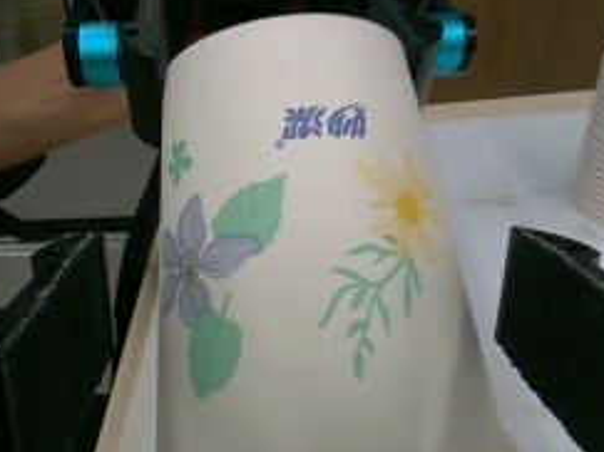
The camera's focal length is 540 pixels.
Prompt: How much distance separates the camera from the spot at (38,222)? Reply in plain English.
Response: The depth of the spot at (38,222) is 1.571 metres.

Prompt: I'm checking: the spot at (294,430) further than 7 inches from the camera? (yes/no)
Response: no

